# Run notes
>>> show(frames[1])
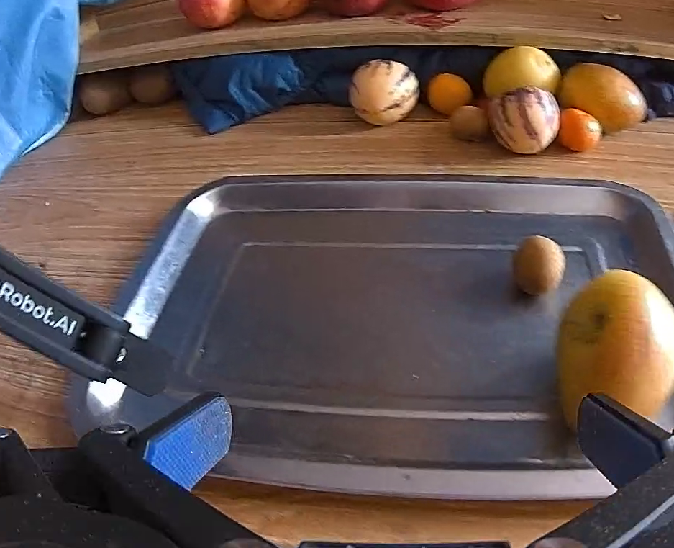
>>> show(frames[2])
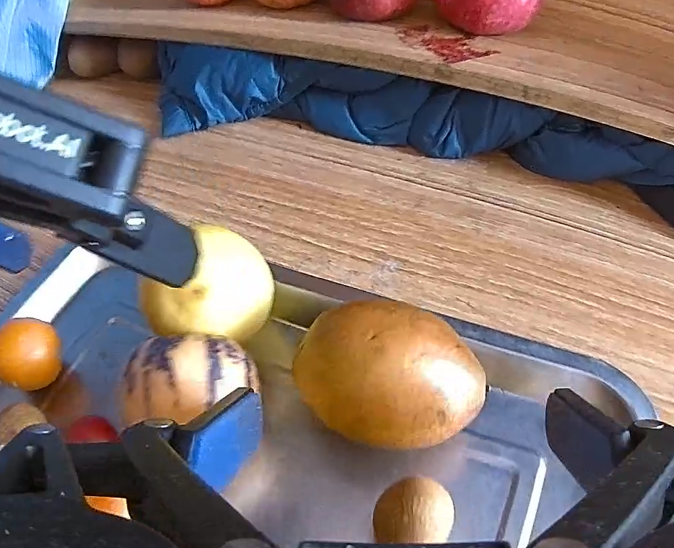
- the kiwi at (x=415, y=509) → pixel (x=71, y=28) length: 47 cm.
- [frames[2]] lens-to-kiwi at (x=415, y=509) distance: 16 cm.
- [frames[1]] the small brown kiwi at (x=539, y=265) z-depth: 25 cm.
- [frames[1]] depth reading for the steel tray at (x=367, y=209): 33 cm.
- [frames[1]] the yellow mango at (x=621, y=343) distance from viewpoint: 17 cm.
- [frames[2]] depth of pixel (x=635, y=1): 29 cm.
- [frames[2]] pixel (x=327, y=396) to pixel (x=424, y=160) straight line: 20 cm.
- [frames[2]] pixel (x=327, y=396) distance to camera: 18 cm.
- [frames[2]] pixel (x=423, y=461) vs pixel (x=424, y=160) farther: Pixel (x=424, y=160).
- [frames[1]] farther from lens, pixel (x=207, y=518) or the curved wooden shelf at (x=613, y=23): The curved wooden shelf at (x=613, y=23).
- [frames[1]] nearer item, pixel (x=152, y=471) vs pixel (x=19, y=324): Pixel (x=152, y=471).
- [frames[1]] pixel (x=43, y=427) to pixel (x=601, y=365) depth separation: 6 cm.
